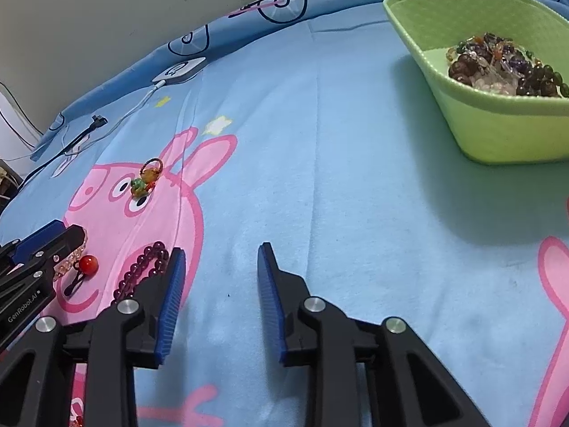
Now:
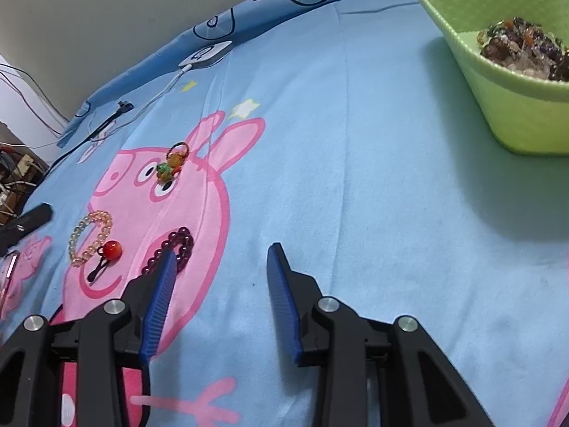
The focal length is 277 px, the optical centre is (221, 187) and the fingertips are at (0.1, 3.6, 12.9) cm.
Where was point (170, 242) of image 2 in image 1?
[145, 256]
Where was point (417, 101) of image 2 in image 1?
[386, 117]
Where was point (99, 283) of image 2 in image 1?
[76, 298]
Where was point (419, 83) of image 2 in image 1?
[388, 99]
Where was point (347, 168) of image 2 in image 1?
[317, 182]
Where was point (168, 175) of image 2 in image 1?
[142, 190]
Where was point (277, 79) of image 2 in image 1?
[250, 96]
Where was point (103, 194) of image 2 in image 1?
[78, 208]
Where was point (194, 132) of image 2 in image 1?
[168, 148]
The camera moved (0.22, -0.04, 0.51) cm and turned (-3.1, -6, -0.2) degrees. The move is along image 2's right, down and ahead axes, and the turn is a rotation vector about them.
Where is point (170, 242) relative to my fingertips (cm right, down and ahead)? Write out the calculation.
Match in image 1: (145, 256)
Lens distortion: small
Without the rotation = (145, 256) rotated by (3.1, 6, 0.2) degrees = (176, 239)
Disparity in x = 176 - 170 = 6 px, too small to triangulate
Depth by eye ≈ 17.2 cm
Right of the camera = (x - centre x) · depth / focal length = (170 - 221) · 17.2 / 277 = -3.2 cm
Down from the camera = (y - centre y) · depth / focal length = (242 - 187) · 17.2 / 277 = 3.4 cm
From the fingertips = (right, down, depth) - fingertips = (-3.2, 3.4, 17.2) - (0.1, 3.6, 12.9) = (-3.3, -0.2, 4.3) cm
If I closed now, would that point be between the fingertips? no
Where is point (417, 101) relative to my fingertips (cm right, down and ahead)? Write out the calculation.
Match in image 1: (386, 117)
Lens distortion: too large to triangulate
Depth by eye ≈ 12.9 cm
Right of the camera ≈ 11.8 cm
Down from the camera ≈ -5.1 cm
From the fingertips = (right, down, depth) - fingertips = (11.8, -5.1, 12.9) - (0.1, 3.6, 12.9) = (11.7, -8.7, 0.0) cm
If I closed now, would that point be between the fingertips? no
